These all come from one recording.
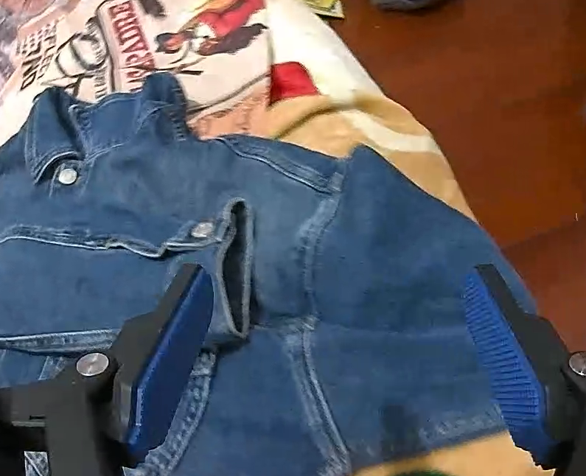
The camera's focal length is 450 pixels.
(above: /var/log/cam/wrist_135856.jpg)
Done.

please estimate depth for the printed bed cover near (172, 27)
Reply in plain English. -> Close to 0.580 m.
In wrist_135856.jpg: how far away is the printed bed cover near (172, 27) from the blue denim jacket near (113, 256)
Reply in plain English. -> Around 0.397 m, point to point.
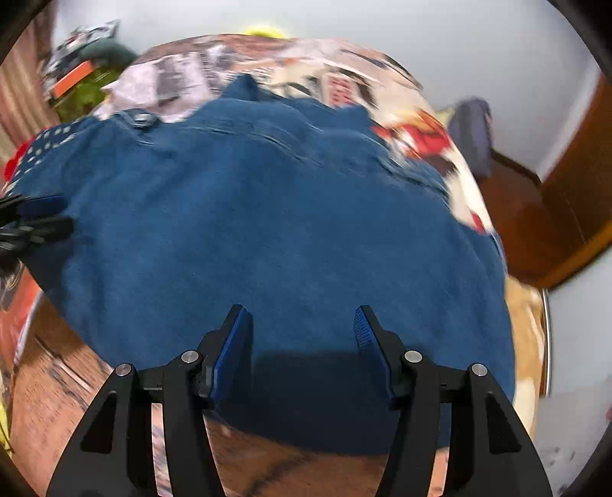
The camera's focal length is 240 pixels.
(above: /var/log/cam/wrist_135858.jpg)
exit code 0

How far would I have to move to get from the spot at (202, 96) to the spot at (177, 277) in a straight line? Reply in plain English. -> It comes to 0.408 m.
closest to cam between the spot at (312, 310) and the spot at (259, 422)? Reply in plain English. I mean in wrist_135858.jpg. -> The closer one is the spot at (259, 422).
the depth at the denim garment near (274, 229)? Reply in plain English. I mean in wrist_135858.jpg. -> Approximately 0.156 m.
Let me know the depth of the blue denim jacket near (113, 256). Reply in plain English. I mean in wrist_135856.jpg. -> Looks like 0.334 m.
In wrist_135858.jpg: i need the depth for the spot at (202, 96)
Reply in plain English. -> 0.358 m, roughly.
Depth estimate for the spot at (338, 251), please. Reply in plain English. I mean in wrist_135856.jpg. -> Close to 0.283 m.
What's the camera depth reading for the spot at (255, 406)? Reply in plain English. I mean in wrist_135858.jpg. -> 0.105 m.
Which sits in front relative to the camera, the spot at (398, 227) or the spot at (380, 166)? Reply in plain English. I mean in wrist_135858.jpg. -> The spot at (398, 227) sits closer.
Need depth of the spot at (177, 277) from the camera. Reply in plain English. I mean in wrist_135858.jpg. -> Close to 0.139 m.
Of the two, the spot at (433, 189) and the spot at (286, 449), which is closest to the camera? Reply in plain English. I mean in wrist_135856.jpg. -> The spot at (286, 449) is nearer the lens.
